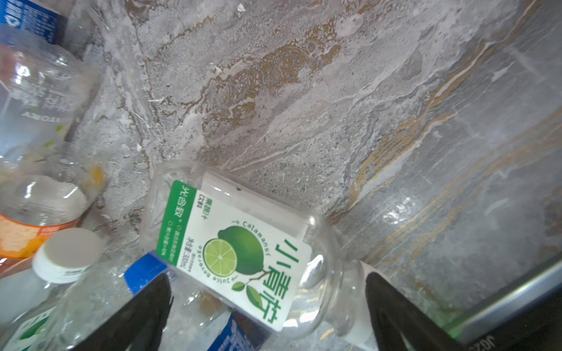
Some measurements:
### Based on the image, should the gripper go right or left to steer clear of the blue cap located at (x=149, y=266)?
right

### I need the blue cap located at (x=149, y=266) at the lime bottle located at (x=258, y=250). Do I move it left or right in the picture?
right

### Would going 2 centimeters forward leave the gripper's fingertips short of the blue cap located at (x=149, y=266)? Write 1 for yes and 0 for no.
1

